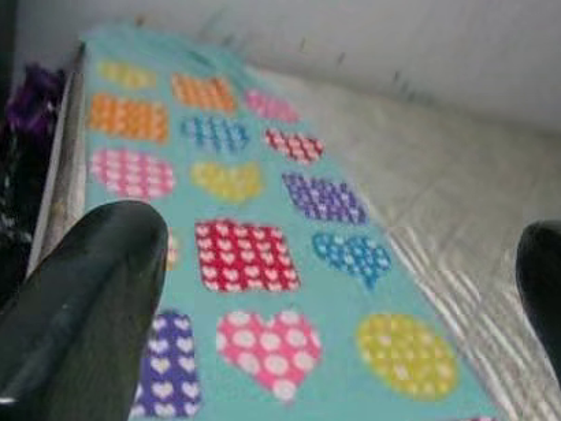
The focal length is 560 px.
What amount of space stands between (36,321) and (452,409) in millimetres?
619

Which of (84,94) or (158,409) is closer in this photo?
(158,409)

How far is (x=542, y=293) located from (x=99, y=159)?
2.514ft

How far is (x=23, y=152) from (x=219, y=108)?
1.136 ft

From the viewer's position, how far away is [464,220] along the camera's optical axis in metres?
1.017

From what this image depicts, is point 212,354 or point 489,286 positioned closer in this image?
point 212,354

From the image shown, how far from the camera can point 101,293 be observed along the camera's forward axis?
0.072m

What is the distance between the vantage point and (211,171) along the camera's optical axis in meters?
0.867

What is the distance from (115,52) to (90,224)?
1.102 metres

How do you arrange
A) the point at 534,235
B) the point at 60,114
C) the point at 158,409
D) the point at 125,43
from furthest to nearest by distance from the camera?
1. the point at 125,43
2. the point at 60,114
3. the point at 158,409
4. the point at 534,235

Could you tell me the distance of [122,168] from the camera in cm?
79.5

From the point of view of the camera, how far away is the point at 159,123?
3.078ft

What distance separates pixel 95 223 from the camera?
89 mm

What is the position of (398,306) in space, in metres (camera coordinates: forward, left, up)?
(0.732, -0.158, -0.127)

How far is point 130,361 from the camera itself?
8.6cm

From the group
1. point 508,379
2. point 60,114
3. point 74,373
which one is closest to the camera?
point 74,373

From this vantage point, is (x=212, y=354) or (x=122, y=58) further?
(x=122, y=58)

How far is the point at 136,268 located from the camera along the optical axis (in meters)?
0.084

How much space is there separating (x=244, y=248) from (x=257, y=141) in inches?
12.40

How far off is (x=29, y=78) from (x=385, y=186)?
775mm

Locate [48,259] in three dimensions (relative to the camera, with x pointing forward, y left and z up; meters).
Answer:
(0.080, 0.032, -0.007)

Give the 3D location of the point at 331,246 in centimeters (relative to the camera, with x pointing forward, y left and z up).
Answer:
(80.4, -7.5, -5.2)

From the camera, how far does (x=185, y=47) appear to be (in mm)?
1241
